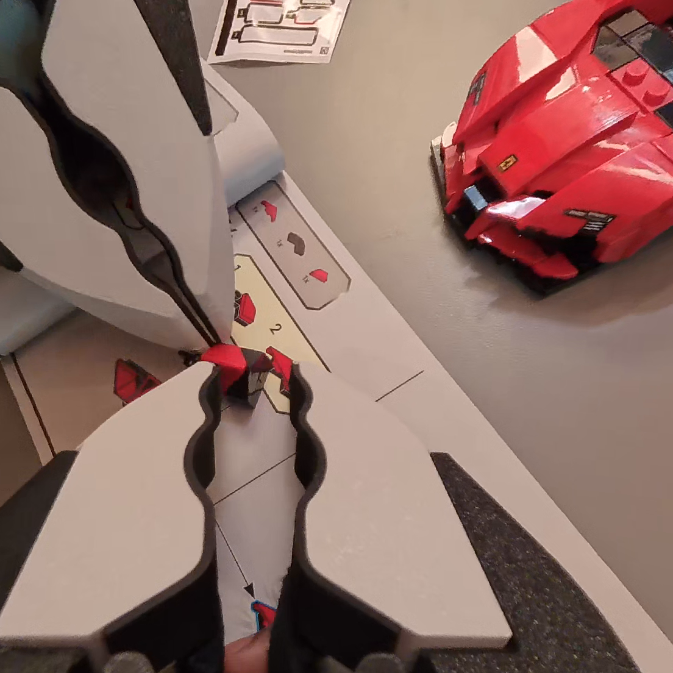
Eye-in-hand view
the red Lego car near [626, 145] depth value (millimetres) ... 143
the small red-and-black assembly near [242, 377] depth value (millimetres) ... 142
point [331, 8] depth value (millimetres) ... 214
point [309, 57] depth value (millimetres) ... 207
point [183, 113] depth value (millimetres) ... 126
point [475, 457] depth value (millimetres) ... 137
